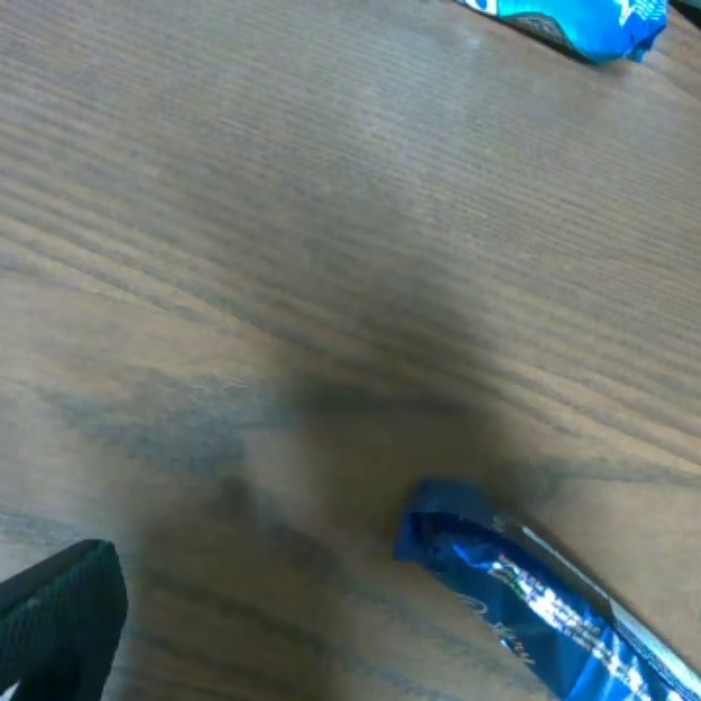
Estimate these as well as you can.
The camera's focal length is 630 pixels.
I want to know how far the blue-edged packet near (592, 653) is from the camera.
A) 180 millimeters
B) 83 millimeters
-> A
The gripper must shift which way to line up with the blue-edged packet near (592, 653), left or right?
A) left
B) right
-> B
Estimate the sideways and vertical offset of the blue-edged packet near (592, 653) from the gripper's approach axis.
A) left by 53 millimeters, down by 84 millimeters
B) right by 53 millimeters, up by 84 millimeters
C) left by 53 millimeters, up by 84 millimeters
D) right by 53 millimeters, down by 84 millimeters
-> D
